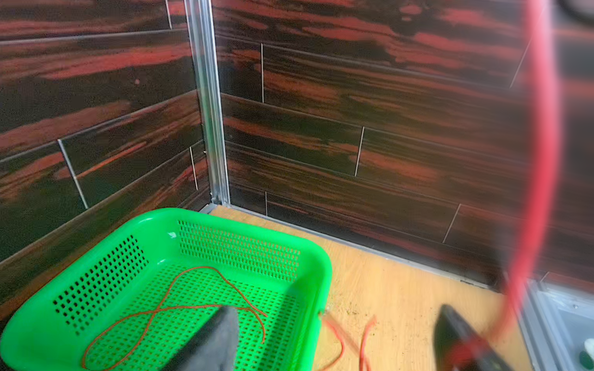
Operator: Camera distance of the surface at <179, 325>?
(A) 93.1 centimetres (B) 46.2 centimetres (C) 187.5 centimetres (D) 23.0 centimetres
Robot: B
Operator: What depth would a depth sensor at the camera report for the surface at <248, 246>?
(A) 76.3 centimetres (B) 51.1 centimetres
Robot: B
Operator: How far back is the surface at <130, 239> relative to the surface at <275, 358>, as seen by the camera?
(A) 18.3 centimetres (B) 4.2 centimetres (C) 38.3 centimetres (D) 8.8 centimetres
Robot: D
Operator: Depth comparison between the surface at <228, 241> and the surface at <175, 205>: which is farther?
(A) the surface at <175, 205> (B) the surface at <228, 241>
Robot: A
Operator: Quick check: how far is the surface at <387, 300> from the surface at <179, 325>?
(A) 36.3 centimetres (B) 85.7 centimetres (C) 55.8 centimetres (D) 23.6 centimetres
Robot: A
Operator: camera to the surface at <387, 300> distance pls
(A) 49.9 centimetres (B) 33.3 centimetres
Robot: A
